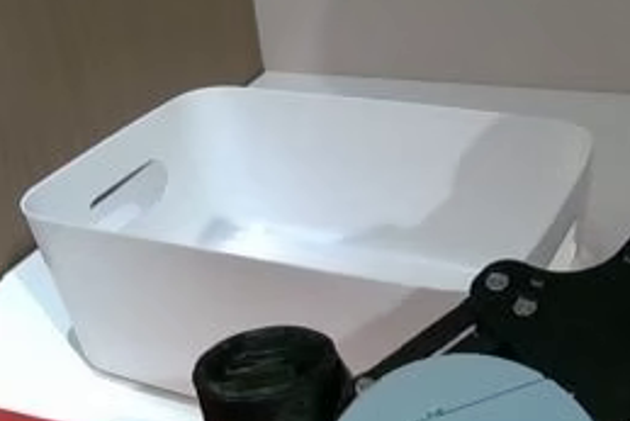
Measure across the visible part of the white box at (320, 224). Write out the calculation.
True span: about 30.8 cm
Edges: (46, 260), (584, 190)
Apparent span = sqrt((584 - 46)^2 + (260 - 190)^2) = 543 px
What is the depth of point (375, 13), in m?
0.956
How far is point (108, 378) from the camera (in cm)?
58.4
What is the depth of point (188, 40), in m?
0.889
